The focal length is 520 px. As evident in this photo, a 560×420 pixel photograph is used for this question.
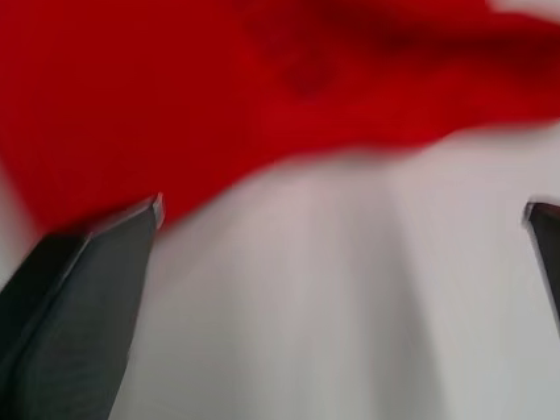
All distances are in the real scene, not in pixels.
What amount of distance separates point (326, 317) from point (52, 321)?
0.083 m

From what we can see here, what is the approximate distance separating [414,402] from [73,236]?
3.54 inches

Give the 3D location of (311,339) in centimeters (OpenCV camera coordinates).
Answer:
(0.8, 3.3, 13.3)

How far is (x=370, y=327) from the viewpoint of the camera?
134 millimetres

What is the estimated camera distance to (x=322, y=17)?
0.564 ft

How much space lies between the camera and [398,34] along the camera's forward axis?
0.167m

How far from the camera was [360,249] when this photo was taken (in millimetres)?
144

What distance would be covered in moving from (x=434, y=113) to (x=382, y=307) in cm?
6.4

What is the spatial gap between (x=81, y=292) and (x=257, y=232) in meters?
0.079

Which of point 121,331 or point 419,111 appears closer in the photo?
point 121,331

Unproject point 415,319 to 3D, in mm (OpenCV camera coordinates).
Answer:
(35, 28, 134)

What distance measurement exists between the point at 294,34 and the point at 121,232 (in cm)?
11.1

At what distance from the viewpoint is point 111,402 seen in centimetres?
8.4

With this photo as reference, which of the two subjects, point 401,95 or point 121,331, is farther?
point 401,95

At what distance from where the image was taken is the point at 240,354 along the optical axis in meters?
0.131

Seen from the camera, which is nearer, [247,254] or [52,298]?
[52,298]

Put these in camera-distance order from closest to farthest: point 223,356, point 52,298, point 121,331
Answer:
point 52,298
point 121,331
point 223,356

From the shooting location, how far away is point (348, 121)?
159mm

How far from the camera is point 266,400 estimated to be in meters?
0.126

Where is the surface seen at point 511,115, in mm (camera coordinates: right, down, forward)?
(75, -31, 160)

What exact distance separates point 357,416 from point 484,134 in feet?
0.303

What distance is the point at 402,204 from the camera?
149 mm

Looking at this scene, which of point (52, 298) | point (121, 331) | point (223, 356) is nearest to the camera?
point (52, 298)
